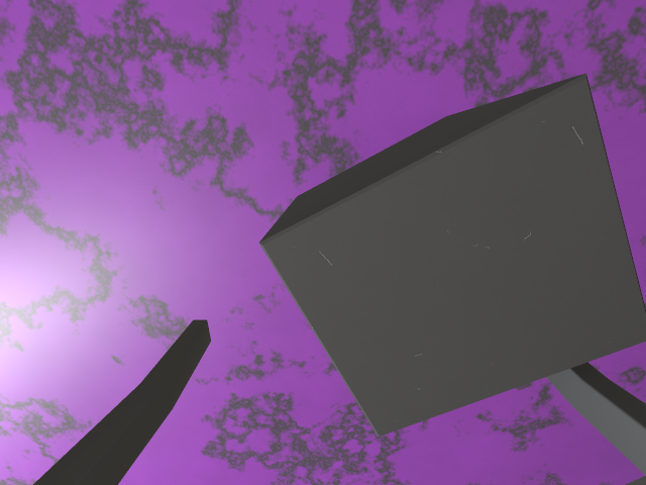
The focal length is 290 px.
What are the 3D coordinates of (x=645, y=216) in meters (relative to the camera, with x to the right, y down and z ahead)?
(0.155, -0.012, 0.142)

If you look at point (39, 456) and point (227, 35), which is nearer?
point (227, 35)

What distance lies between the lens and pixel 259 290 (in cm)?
16.1

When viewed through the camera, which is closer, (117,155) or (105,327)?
(117,155)

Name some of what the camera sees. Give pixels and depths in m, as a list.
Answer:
- box (465,258): 0.069 m

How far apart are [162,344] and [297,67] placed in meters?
0.166

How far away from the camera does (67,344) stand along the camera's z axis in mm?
176

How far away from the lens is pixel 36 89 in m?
0.135

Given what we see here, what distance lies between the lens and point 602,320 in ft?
0.239

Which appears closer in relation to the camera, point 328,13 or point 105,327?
point 328,13

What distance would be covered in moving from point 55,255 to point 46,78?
0.286ft

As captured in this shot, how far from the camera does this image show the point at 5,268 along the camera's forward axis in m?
0.162

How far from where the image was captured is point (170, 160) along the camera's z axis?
0.142m

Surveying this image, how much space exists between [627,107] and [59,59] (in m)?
0.250

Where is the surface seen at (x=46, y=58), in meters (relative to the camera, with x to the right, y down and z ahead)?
(-0.122, -0.082, 0.131)

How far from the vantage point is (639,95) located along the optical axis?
127 millimetres

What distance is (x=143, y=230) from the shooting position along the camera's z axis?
15.3 cm

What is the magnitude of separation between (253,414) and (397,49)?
0.214m
